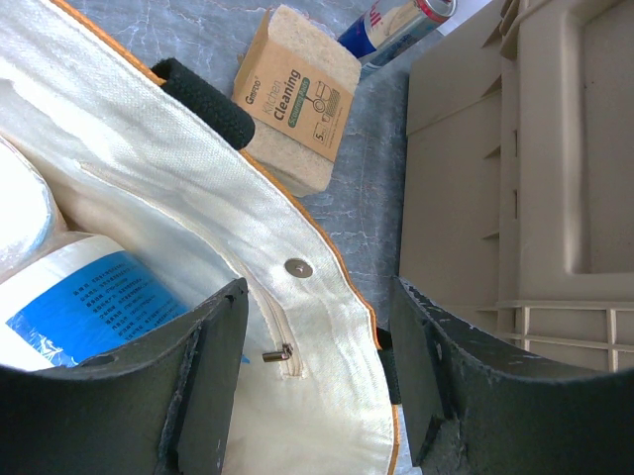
Prompt: Give me the depth of point 556,83.
Response: 24.1 cm.

Prompt: Which is the more faraway one, point 181,243 or point 47,210?
Response: Point 181,243.

Prompt: How far is point 486,339 from me, looking through this camera?
Response: 8.8 cm.

Prompt: How far from the camera would you say point 113,156 is?
Response: 13.9 cm.

Prompt: does point 105,57 exceed 30 cm in distance from the camera
Response: No.

Prompt: What distance is point 93,157 from the camera at?
Response: 14.4 cm.

